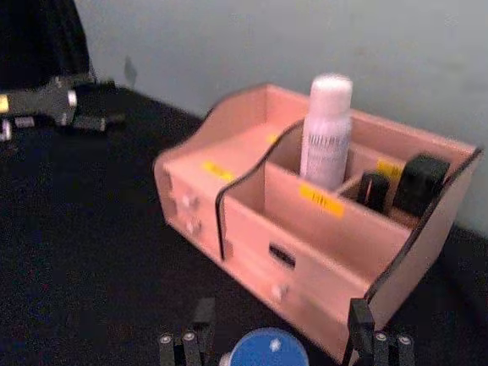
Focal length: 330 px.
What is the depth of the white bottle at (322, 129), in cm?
28.8
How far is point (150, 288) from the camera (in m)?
0.342
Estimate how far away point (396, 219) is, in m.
0.281
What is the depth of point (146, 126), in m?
0.676
